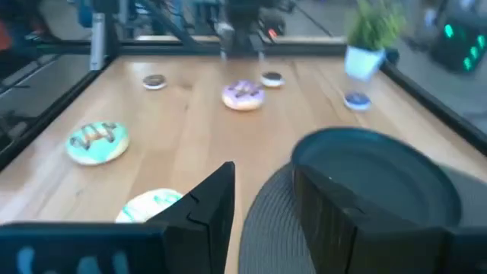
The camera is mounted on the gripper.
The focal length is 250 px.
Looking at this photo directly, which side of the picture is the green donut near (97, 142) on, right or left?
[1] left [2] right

[1] left

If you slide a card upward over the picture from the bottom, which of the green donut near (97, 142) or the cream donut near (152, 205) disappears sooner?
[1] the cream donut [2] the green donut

[1] the cream donut

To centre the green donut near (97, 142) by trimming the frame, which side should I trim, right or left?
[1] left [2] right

[2] right

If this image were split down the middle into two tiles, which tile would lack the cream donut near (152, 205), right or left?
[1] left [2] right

[2] right

